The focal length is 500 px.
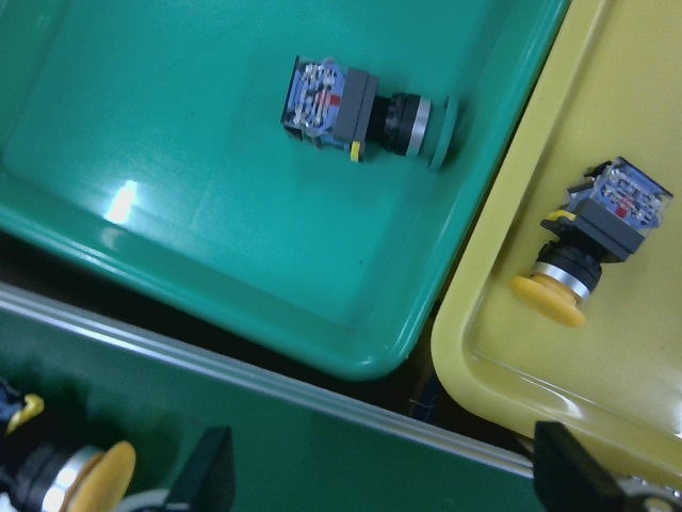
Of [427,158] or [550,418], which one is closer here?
[550,418]

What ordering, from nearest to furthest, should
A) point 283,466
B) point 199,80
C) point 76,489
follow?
point 76,489
point 283,466
point 199,80

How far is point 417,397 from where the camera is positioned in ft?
0.85

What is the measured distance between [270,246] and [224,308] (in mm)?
42

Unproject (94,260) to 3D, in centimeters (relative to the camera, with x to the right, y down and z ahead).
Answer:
(-11.4, 0.2, 22.8)

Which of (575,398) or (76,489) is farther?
(575,398)

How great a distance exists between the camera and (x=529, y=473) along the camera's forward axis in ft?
0.63

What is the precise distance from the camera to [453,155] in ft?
0.82

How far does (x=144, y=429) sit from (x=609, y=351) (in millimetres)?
227

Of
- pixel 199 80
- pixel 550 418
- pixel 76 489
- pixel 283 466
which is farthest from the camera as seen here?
pixel 199 80

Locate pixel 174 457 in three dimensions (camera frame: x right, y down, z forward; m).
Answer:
(-0.064, 0.076, 0.189)

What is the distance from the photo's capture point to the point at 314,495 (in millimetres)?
190

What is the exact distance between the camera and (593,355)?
26.0 cm

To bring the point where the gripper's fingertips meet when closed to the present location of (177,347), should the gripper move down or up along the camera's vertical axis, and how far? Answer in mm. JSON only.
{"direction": "up", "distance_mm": 21}

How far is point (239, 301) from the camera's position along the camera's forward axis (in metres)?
0.24

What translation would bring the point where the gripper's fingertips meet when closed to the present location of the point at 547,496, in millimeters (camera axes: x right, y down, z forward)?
(44, 8, -24)

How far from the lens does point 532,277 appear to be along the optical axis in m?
0.24

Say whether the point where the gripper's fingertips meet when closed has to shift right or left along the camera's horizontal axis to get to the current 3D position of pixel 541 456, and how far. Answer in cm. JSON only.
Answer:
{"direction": "right", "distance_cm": 4.4}

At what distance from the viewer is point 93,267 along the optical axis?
22.8cm

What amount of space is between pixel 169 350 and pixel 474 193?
150 mm

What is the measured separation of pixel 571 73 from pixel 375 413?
6.92 inches

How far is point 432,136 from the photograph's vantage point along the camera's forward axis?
23.1 cm

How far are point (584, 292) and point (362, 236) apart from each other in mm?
108

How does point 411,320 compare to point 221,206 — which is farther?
point 221,206

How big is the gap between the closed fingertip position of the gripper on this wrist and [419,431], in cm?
4.4

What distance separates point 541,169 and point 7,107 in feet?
0.89

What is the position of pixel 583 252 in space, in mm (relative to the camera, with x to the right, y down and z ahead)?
(112, -2, 230)
